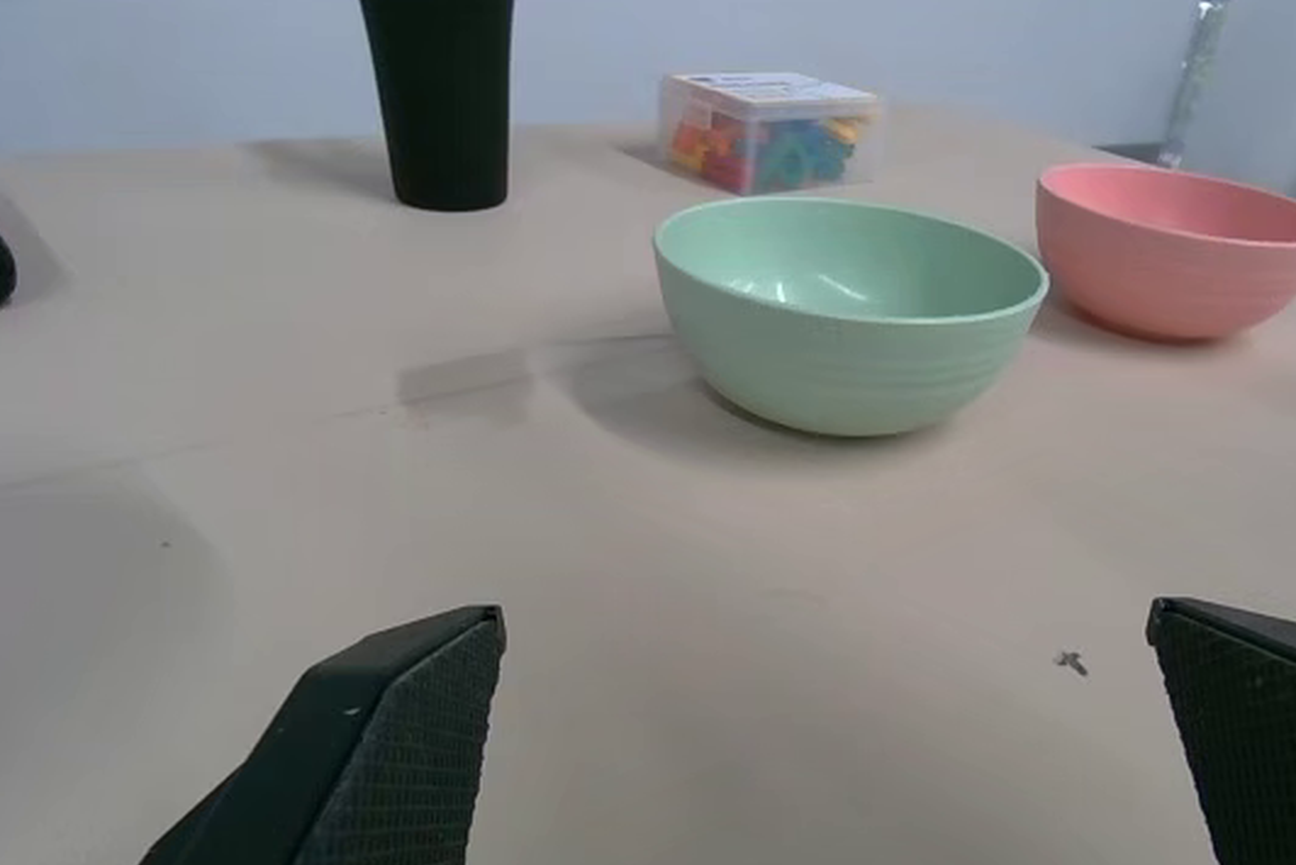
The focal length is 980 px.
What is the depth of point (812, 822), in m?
0.190
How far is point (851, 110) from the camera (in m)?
0.619
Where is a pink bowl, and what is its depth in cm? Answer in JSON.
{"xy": [1160, 254], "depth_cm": 39.0}
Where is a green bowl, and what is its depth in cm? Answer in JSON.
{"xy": [883, 342], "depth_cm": 27.9}
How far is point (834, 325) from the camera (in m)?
0.275
